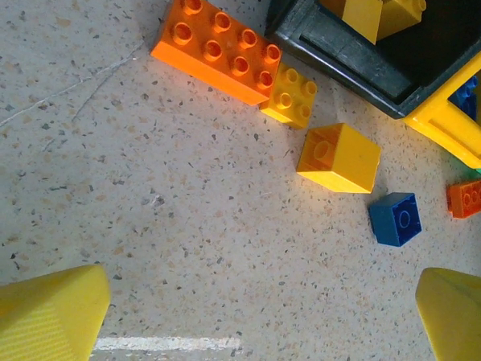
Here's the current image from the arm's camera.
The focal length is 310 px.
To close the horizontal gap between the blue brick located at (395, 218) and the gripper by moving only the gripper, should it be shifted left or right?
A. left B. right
B
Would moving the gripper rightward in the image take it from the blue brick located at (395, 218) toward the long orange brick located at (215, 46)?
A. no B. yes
A
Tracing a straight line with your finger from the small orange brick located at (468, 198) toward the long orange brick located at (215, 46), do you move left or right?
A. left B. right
A
